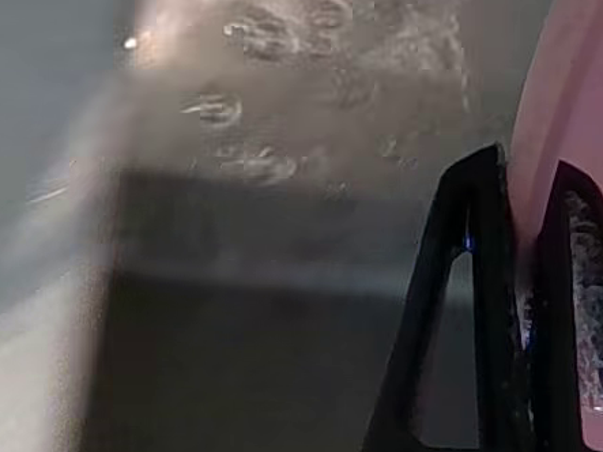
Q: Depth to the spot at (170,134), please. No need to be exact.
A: Approximately 39 centimeters
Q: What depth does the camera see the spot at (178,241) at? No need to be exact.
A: Approximately 42 centimeters
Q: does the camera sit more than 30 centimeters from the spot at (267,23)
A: Yes
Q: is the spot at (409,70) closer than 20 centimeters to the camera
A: No
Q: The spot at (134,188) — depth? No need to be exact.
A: Approximately 40 centimeters
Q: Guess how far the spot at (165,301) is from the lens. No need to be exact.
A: Approximately 41 centimeters
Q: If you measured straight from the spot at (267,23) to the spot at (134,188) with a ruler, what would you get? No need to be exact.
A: Approximately 9 centimeters
